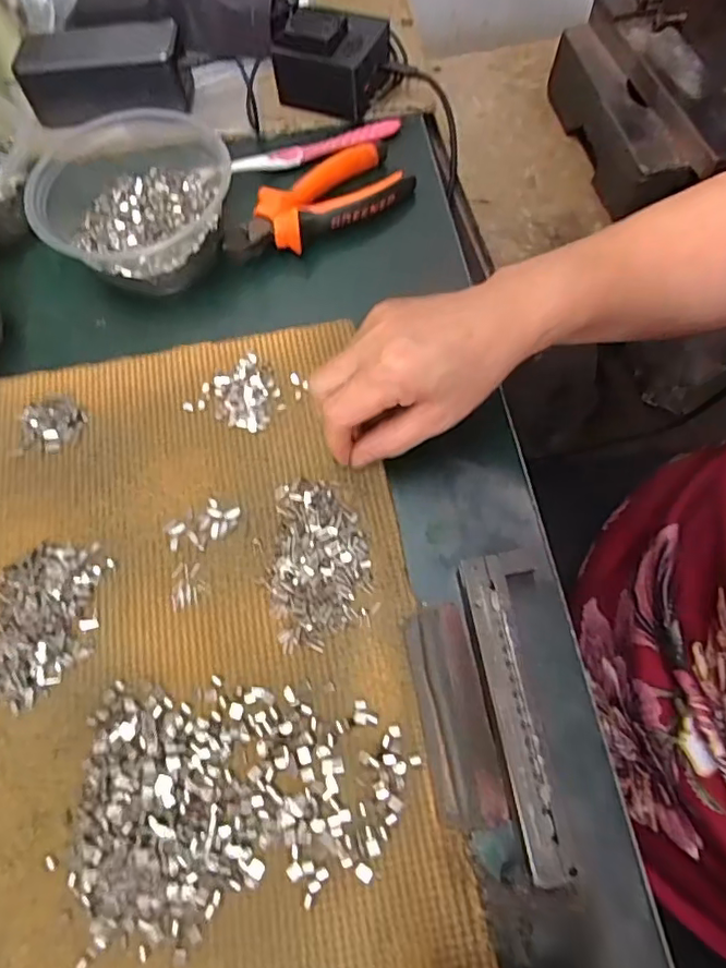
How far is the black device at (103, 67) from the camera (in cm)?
50.1
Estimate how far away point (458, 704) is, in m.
0.305
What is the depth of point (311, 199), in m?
0.445
